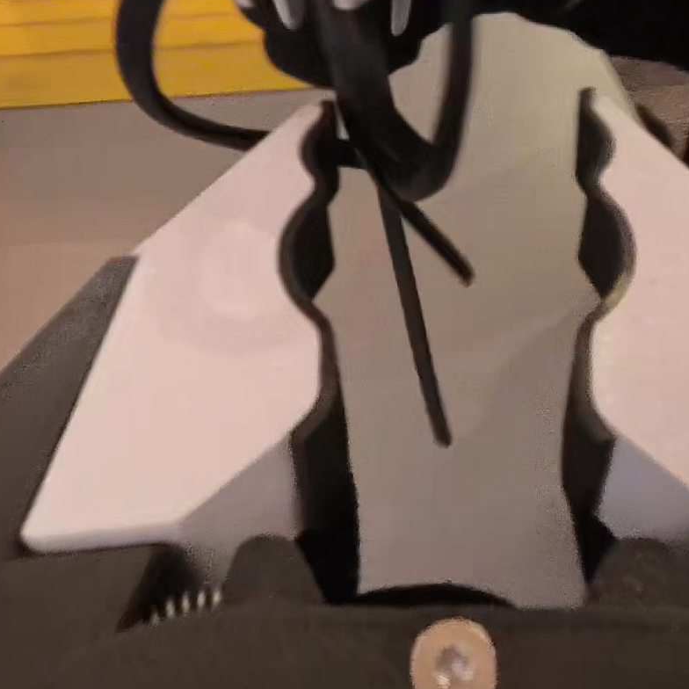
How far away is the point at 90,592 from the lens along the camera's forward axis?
0.07 meters

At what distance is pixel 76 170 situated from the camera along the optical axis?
0.49 metres

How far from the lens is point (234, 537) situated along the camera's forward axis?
7.4 cm

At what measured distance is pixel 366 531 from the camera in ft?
1.18

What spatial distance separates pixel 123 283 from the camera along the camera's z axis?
0.309 feet

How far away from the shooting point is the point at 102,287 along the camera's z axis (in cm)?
9.4
